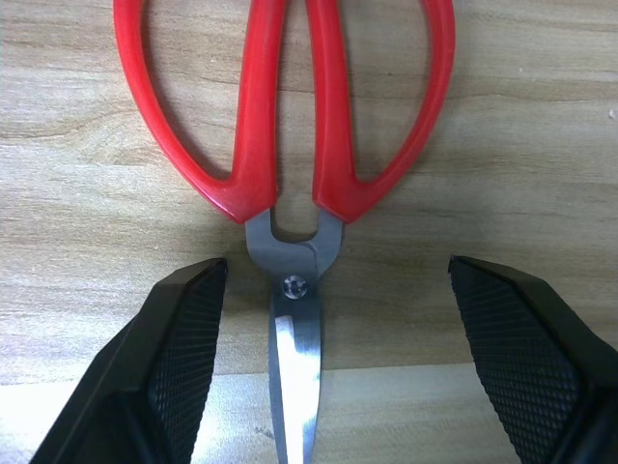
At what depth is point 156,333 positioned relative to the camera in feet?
0.212

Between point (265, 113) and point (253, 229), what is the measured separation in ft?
0.099

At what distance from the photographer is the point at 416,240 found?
0.363ft

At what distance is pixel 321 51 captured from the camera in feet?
0.326

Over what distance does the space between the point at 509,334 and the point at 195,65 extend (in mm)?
99

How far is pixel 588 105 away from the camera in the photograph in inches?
4.65

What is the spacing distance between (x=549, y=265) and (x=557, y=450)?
0.071 metres

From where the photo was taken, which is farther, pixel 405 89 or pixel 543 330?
pixel 405 89

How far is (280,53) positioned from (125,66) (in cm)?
4.0

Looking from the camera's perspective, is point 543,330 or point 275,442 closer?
point 543,330

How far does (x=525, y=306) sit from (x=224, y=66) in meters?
0.092

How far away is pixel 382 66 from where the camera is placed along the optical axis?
0.107 m

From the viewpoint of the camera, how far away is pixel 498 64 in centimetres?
11.2

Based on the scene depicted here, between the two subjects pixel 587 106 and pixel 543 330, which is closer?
pixel 543 330

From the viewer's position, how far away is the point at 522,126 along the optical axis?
0.377 feet

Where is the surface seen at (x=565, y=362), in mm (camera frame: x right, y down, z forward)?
(42, 21, 62)

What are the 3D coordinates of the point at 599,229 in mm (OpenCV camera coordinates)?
(93, -1, 120)

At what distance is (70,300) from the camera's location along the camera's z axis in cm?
10.1

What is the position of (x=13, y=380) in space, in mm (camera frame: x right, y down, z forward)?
(-79, 39, 101)

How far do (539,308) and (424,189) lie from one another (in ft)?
0.161

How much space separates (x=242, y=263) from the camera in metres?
0.105
